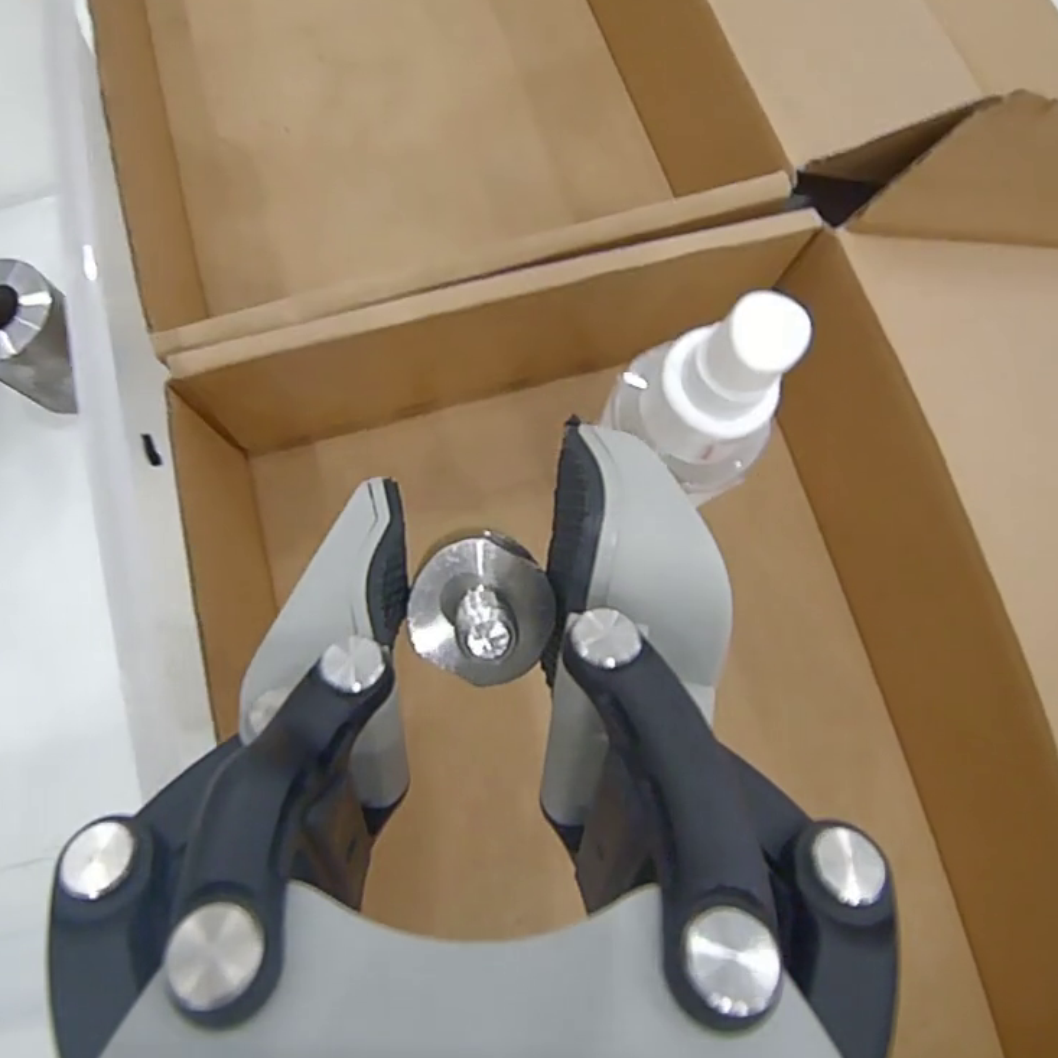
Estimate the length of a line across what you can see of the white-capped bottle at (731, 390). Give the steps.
True span ≈ 2.8 cm
Opposite edges: (671, 340), (773, 424)
Span in the image = sqrt((773 - 671)^2 + (424 - 340)^2) = 132 px
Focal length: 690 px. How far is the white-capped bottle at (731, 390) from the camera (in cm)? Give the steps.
Depth = focal length * true span / span in the image = 690 * 2.8 / 132 = 14.6 cm
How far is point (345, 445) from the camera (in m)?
0.263
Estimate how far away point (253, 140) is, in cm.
29.7
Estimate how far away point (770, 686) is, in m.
0.246
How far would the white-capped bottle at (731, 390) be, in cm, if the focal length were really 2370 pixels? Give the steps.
Depth = focal length * true span / span in the image = 2370 * 2.8 / 132 = 50.3 cm
